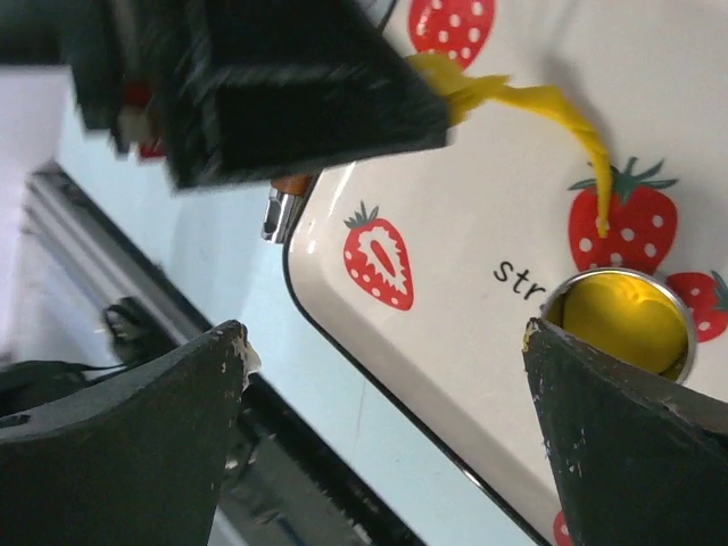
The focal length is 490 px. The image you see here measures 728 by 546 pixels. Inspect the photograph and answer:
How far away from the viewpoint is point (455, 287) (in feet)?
0.90

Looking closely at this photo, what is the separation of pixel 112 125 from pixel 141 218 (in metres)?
0.35

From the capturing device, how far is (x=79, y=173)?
0.50m

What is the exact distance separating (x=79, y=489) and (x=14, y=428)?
14 millimetres

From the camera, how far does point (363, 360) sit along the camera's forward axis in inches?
12.25

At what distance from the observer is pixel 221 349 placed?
0.13 meters

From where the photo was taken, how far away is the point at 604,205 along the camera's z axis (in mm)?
219

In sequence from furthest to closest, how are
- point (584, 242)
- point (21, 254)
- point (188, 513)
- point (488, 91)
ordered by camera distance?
1. point (21, 254)
2. point (584, 242)
3. point (488, 91)
4. point (188, 513)

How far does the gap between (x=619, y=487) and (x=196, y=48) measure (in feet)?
0.39

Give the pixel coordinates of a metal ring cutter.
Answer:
[673,307]

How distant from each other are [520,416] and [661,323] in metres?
0.09

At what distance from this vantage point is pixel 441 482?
0.30 metres

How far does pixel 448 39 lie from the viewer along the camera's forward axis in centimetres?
25.3

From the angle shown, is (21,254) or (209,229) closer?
(209,229)

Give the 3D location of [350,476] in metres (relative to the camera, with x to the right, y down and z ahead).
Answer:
(-0.009, 0.147, 0.353)

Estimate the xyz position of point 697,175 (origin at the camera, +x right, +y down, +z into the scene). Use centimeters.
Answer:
(14.1, -4.1, 19.9)

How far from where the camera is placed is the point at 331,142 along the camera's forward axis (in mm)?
132

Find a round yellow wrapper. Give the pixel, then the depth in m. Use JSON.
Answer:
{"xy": [622, 321], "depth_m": 0.212}
